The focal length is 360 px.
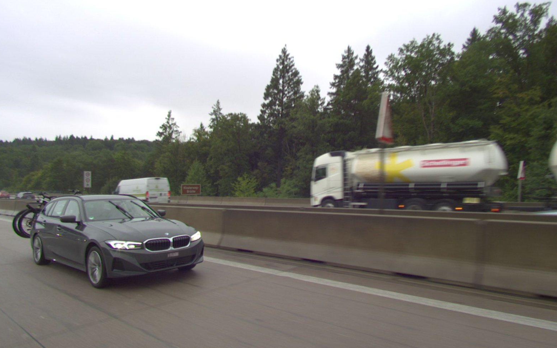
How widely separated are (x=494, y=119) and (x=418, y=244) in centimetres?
6144

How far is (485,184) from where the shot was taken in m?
15.4

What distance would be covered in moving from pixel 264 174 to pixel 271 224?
67638mm

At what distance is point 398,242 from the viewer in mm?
6269

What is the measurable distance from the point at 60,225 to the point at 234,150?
2307 inches

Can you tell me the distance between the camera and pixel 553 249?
16.0 feet

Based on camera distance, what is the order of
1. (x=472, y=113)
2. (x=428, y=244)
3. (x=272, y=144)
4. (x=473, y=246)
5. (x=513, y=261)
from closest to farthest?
(x=513, y=261), (x=473, y=246), (x=428, y=244), (x=472, y=113), (x=272, y=144)

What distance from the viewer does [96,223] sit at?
7.34m

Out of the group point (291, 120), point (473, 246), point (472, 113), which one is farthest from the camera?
point (291, 120)

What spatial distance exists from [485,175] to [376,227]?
37.1 feet

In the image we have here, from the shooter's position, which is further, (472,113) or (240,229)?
(472,113)

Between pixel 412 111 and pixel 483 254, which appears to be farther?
pixel 412 111

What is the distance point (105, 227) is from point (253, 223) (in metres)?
3.26

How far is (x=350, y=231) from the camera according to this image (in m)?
6.91

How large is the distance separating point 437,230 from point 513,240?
104 cm

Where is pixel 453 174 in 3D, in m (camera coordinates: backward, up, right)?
(-16.14, -0.05, 7.85)

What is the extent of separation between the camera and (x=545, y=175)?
14.8 m

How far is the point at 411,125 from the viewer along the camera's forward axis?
174ft

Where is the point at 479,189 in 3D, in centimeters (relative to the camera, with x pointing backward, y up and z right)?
(-1611, -71, 897)

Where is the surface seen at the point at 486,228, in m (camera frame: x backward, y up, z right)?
(-5.45, -0.80, 3.14)

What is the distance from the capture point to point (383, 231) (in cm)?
645

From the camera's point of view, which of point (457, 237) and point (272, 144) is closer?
point (457, 237)

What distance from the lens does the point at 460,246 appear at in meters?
5.65
